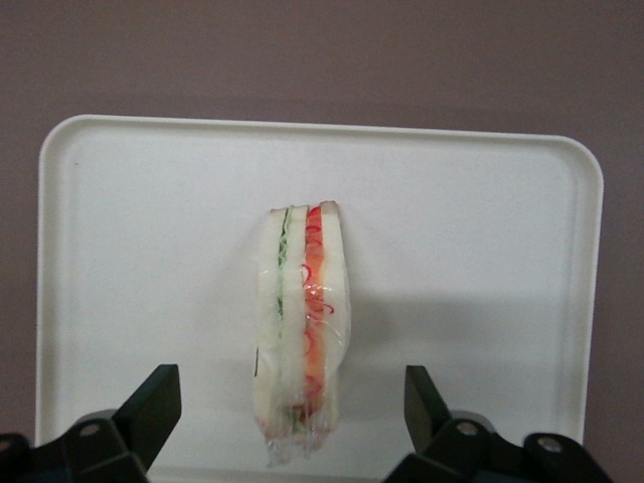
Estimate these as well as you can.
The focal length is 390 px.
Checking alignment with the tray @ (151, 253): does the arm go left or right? I'd say left.
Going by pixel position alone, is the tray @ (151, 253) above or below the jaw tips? In the picture, the tray @ (151, 253) is above the jaw tips.
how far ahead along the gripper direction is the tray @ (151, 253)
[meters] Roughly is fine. 0.11m more.
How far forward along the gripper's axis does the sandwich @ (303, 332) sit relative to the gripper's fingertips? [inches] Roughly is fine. Roughly 1in ahead of the tips.
